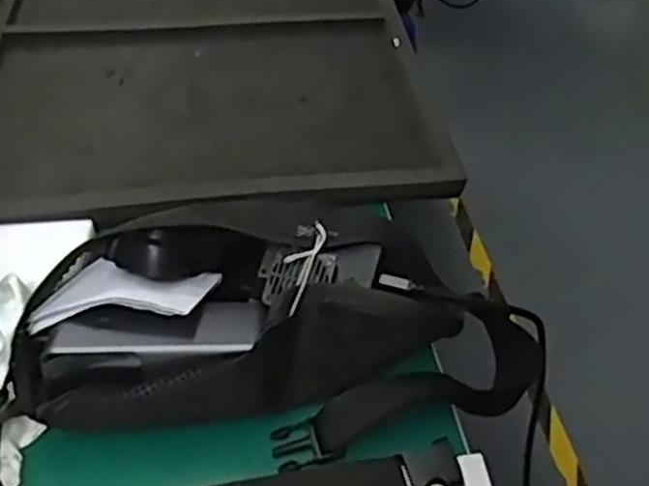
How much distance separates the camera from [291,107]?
26.54 inches

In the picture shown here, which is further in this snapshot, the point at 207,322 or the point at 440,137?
the point at 440,137

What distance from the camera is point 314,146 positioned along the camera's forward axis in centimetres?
62.7

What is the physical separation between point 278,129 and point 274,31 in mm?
184

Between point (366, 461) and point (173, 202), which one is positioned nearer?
point (366, 461)

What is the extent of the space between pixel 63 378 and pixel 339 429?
0.549ft

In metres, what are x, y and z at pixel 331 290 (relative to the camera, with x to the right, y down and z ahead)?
(0.005, 0.029, 0.465)

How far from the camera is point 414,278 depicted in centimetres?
51.5

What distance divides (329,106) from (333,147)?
73 mm

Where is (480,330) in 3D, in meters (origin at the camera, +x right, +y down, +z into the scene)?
(0.119, 0.067, 0.561)

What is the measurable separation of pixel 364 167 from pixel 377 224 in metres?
0.082

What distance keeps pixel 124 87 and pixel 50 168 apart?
5.32 inches

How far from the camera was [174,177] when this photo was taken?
0.597 metres

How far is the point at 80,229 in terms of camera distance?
0.572m

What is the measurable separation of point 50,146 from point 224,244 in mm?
225

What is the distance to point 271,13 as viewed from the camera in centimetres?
80.3

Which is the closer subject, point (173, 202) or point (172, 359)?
point (172, 359)

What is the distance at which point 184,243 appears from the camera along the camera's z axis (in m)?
0.494

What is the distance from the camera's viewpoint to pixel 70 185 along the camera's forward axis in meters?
0.593

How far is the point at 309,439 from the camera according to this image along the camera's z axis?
475 millimetres

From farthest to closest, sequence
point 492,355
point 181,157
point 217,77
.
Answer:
1. point 217,77
2. point 181,157
3. point 492,355

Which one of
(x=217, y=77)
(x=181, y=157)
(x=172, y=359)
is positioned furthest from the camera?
(x=217, y=77)

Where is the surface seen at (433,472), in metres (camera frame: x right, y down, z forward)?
(0.067, 0.138, 0.456)
